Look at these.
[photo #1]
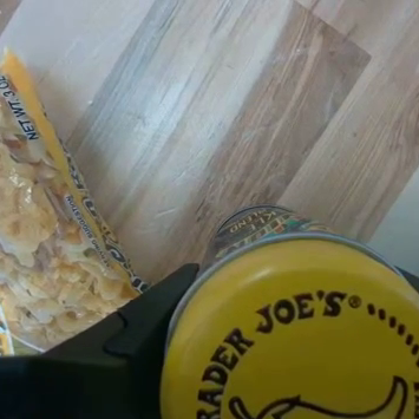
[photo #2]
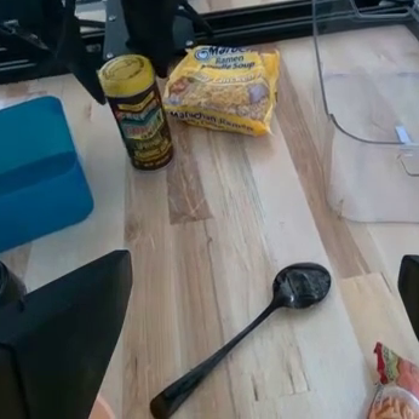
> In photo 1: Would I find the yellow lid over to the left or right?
right
